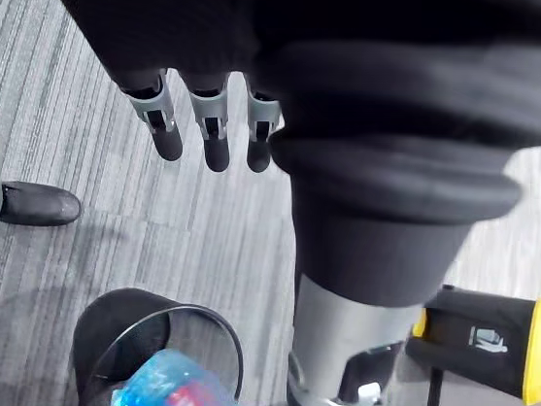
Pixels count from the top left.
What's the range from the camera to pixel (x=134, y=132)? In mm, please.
564

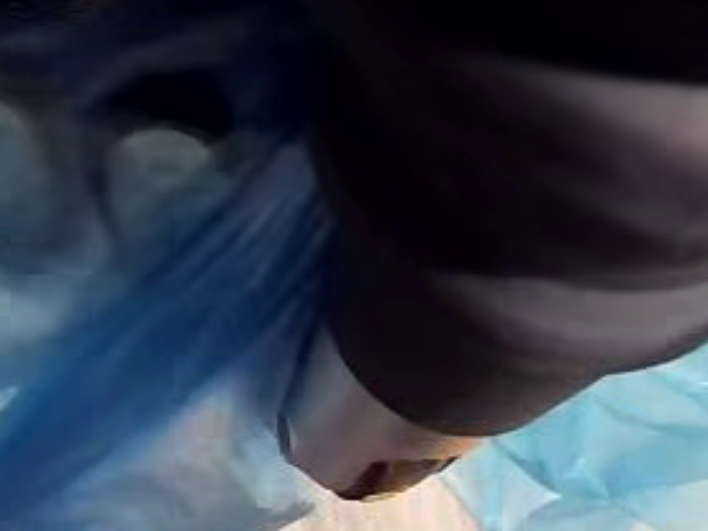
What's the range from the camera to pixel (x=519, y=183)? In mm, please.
69

